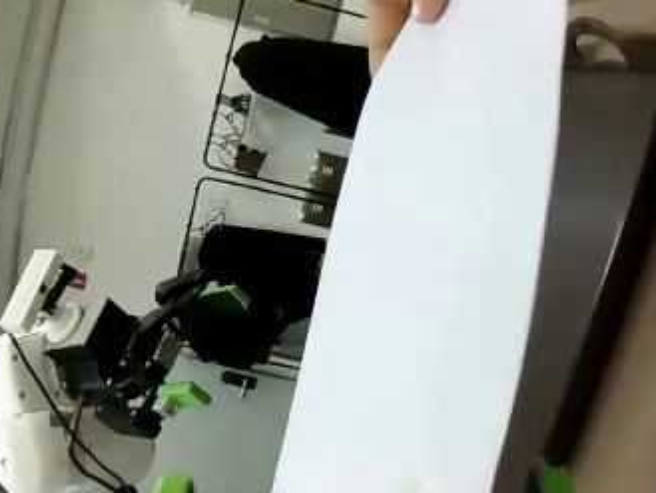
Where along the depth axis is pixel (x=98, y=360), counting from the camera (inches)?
approximately 22.8 in
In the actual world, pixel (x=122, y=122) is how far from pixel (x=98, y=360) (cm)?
approximately 400.2 cm
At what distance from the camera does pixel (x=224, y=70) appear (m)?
approximately 4.237 m
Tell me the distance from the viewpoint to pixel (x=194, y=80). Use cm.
approximately 426.6 cm
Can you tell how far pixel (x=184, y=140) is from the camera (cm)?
approximately 434.8 cm
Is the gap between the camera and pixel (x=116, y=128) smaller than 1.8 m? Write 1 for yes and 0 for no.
0
